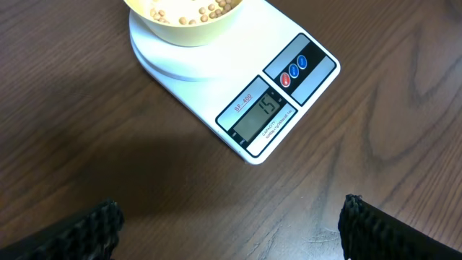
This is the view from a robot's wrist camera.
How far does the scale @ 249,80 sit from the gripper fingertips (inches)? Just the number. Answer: 6.6
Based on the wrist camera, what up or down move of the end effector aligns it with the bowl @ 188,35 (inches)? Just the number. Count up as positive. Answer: 2.2
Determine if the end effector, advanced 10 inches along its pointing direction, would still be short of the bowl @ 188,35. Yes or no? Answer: no
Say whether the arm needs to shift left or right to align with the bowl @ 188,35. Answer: left
